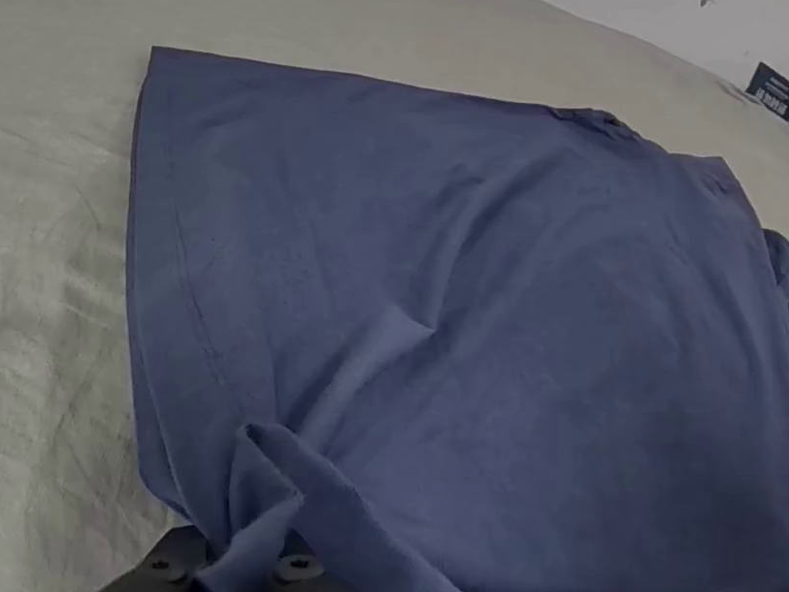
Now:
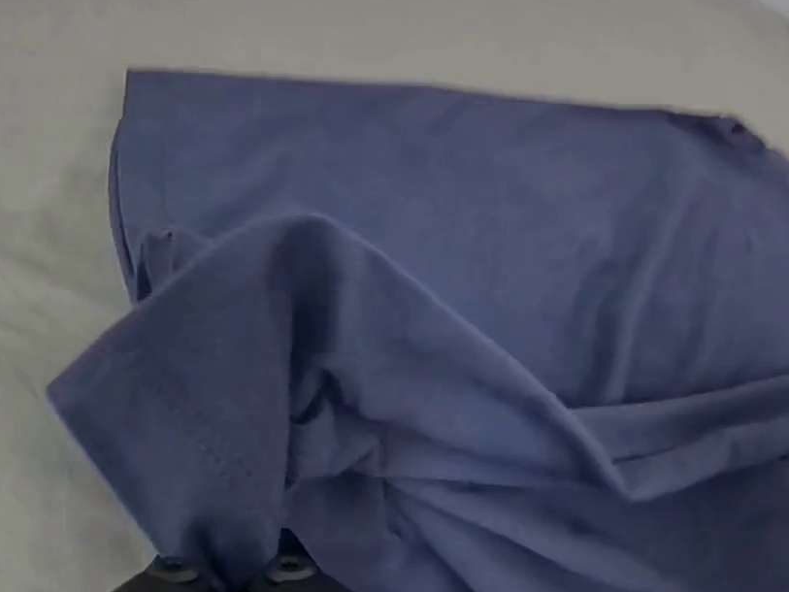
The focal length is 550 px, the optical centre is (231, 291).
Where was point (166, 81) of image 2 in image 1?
[180, 55]
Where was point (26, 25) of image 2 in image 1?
[79, 18]
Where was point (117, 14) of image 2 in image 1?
[144, 18]
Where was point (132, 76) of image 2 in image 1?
[155, 50]
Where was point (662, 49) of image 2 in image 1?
[567, 79]
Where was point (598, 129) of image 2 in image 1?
[483, 111]
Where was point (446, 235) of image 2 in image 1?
[353, 148]
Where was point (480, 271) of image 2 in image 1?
[374, 167]
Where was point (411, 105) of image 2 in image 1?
[341, 84]
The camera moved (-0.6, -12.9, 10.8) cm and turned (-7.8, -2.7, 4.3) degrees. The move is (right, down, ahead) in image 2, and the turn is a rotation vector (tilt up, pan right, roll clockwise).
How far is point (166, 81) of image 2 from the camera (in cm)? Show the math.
Same point in image 1: (180, 55)
Lens distortion: too large to triangulate
Depth by eye ≈ 28.6 cm
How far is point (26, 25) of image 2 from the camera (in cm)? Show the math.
Same point in image 1: (79, 18)
Lens distortion: too large to triangulate
Depth by eye ≈ 32.2 cm
